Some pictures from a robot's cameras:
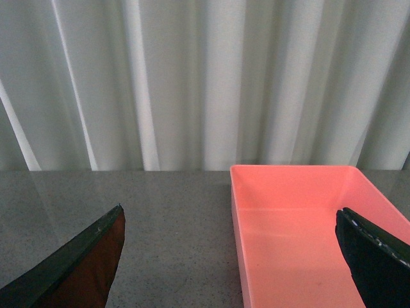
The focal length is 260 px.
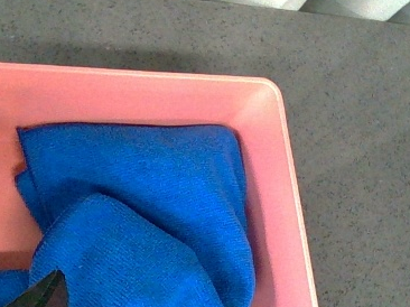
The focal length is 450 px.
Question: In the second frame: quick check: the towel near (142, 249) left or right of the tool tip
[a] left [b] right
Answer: a

